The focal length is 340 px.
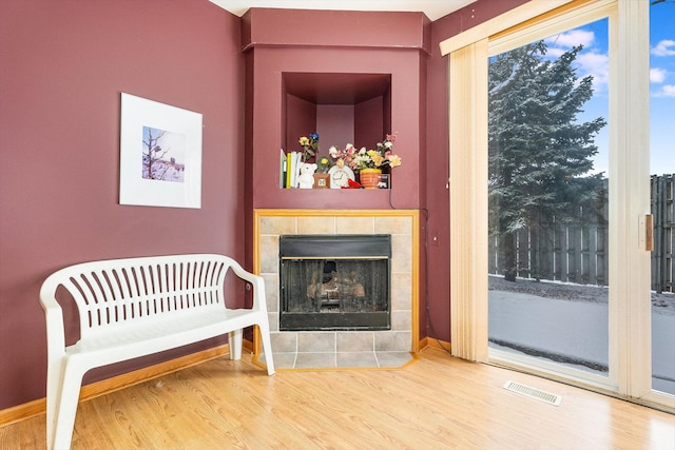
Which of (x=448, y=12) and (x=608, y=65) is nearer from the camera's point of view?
(x=608, y=65)

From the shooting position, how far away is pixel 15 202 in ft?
5.70

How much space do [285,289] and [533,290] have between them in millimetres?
1822

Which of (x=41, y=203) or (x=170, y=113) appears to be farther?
(x=170, y=113)

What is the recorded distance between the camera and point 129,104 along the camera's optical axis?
2135 mm

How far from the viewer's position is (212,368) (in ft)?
7.86

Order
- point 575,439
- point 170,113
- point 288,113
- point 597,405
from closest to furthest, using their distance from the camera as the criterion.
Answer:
point 575,439
point 597,405
point 170,113
point 288,113

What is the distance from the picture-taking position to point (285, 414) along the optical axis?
5.89 ft

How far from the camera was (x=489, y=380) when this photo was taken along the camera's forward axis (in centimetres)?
217

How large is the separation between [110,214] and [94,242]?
0.63ft

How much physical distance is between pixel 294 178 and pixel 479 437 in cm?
204

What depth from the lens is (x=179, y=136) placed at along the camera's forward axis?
7.86 ft

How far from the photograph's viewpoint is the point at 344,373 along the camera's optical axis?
228 cm

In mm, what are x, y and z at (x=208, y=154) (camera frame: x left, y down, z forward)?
(987, -540, 2586)

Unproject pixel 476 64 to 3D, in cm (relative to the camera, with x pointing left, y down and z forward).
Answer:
(-100, -116, 244)

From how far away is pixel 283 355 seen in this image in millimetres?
2531

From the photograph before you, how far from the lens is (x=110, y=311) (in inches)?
75.8

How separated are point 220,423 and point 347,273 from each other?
1.34 meters

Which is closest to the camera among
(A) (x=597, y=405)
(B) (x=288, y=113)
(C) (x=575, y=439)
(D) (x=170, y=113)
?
(C) (x=575, y=439)

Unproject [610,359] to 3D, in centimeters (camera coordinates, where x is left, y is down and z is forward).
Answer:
(-167, 83, 208)

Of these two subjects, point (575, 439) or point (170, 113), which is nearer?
point (575, 439)

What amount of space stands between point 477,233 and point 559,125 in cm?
89

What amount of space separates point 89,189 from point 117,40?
37.0 inches
